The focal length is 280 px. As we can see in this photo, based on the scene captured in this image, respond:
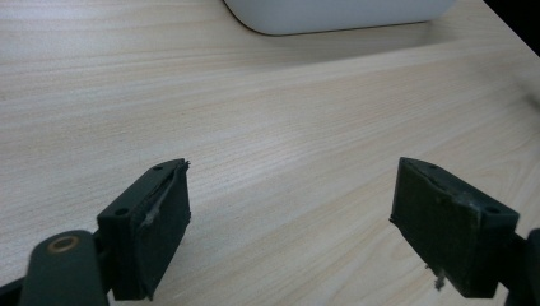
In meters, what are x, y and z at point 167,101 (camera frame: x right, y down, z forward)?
(-0.055, -0.028, 0.149)

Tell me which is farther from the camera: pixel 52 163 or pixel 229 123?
pixel 229 123

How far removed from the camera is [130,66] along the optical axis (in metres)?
0.150

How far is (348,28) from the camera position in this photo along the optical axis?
9.81 inches

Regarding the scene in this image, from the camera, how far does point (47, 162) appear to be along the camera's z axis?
0.113 meters

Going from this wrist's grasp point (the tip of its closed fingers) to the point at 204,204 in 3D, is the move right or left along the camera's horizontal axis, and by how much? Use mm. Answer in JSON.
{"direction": "left", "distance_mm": 40}

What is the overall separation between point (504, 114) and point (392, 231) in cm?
24.8

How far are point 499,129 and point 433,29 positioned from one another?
0.146m

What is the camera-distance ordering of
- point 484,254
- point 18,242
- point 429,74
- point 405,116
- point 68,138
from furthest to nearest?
point 429,74 → point 405,116 → point 68,138 → point 18,242 → point 484,254

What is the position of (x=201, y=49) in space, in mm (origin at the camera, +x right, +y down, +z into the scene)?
(-44, -67, 177)

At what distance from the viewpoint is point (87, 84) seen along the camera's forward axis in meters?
0.136

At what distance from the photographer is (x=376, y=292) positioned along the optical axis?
0.463 ft

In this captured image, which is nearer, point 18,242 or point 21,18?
point 18,242

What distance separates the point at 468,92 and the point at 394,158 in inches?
6.74

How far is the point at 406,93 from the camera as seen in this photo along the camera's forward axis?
0.802 feet

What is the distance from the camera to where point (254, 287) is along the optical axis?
0.120 m

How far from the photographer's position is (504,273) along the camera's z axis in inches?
2.51

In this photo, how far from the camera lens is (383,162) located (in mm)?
190

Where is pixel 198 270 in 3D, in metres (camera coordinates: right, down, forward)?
(-0.030, 0.049, 0.115)

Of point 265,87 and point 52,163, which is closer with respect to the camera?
point 52,163

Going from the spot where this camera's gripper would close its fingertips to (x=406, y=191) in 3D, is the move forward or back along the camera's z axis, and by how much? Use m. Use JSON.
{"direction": "back", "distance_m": 0.026}

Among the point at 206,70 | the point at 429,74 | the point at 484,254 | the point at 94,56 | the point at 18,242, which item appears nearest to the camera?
the point at 484,254

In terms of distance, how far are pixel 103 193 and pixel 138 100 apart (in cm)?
5.2

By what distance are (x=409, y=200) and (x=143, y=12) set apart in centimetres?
18.3

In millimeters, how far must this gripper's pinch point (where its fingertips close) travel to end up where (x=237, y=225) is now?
40

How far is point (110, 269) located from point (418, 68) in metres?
0.304

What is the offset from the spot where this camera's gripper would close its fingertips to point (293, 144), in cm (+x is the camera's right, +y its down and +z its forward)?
(0.5, -1.3, 5.4)
